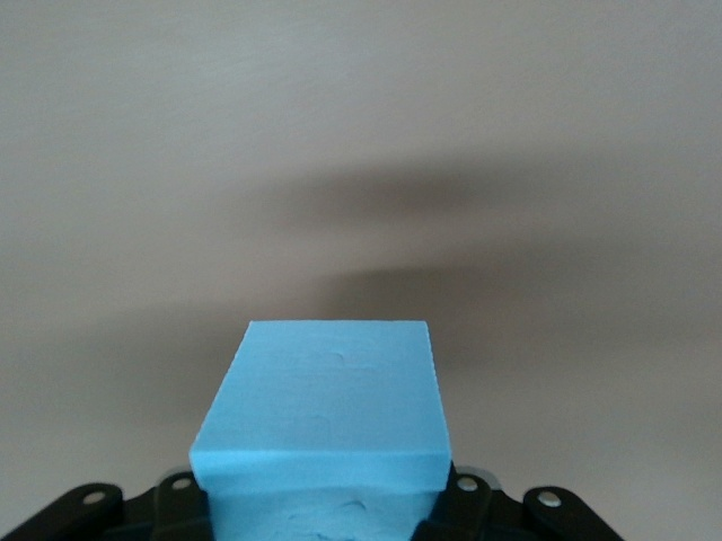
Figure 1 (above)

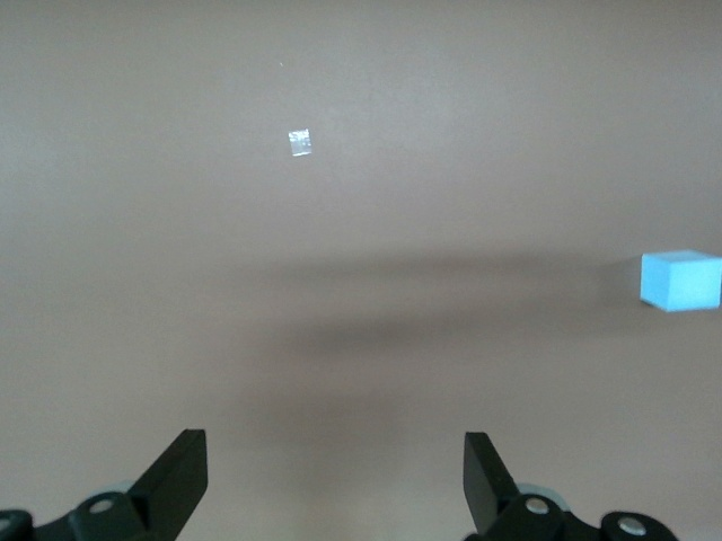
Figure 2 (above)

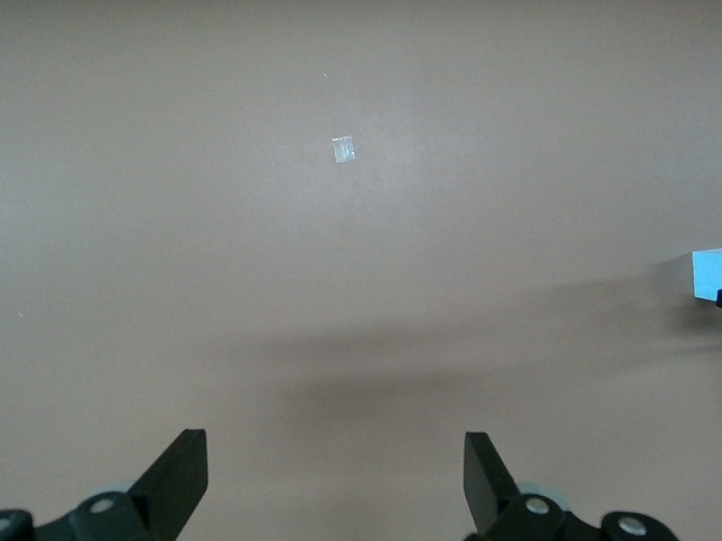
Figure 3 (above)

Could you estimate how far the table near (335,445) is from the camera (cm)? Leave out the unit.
58.3
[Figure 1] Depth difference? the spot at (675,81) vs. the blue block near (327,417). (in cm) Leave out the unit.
9.9
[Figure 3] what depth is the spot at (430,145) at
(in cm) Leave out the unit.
52.9
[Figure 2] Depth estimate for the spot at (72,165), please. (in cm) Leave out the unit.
54.5
